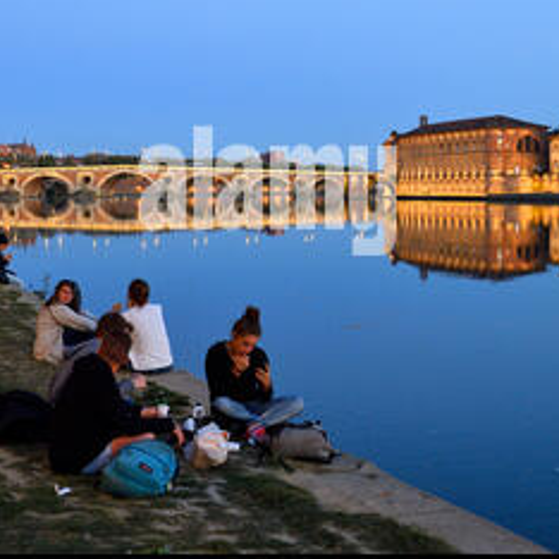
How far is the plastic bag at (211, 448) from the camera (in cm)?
627.0
